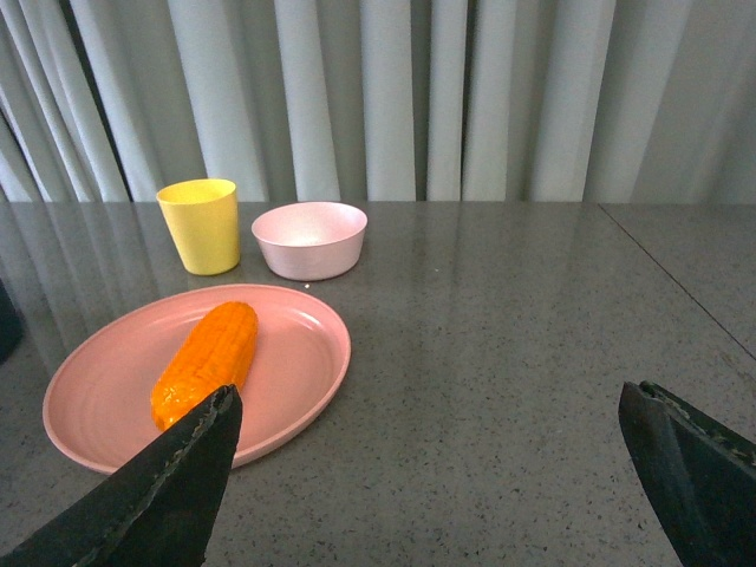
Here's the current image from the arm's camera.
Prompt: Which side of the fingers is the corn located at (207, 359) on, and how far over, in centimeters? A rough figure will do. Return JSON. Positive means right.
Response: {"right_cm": -12}

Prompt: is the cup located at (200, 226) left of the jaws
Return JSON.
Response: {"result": true}

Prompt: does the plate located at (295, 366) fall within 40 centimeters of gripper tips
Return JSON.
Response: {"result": true}

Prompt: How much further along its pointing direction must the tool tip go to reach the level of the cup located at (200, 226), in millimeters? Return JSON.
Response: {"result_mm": 352}

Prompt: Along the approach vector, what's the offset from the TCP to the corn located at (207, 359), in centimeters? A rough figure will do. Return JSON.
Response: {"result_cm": 16}

